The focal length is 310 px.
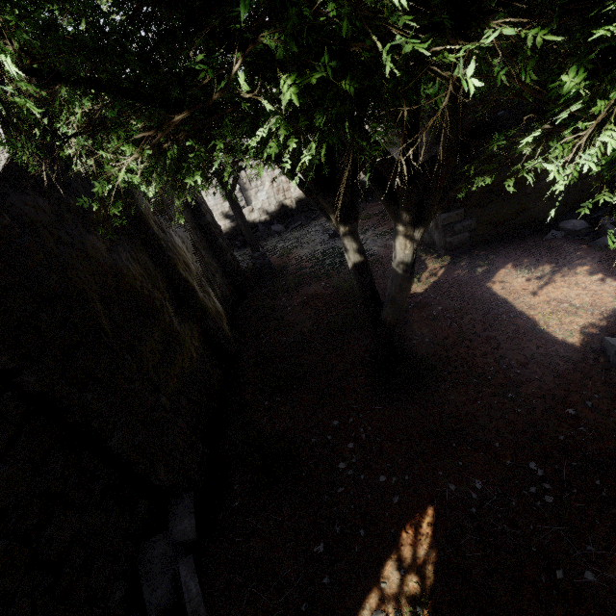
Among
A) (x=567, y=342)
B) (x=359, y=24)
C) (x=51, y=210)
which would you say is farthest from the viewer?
(x=567, y=342)

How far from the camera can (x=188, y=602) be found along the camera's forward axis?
13.0ft

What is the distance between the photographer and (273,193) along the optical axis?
1981 cm

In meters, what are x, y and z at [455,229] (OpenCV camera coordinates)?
(4.82, -2.56, 10.05)

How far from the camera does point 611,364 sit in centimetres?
568

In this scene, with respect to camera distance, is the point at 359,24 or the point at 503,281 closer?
the point at 359,24

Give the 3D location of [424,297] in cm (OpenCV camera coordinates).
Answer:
(347, -30, 914)

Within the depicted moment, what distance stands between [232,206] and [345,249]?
8.52 meters

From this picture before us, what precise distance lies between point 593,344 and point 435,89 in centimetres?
710

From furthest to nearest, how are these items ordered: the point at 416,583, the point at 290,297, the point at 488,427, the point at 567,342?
the point at 290,297 → the point at 567,342 → the point at 488,427 → the point at 416,583

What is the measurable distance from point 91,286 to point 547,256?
11.2 metres

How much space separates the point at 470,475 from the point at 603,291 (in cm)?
569

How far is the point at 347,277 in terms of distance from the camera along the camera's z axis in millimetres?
11453

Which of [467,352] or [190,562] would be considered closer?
[190,562]

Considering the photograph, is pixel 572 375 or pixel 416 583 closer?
pixel 416 583

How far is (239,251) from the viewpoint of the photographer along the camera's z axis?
1941 centimetres

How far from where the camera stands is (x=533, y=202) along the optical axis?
984 cm

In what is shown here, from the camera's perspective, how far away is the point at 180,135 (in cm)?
254

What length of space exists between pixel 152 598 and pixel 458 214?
11.2 m

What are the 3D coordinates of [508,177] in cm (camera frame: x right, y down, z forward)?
(608, -395, 934)

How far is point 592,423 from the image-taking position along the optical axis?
5004 mm

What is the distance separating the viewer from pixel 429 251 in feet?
36.7

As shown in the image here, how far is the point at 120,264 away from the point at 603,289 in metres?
10.6
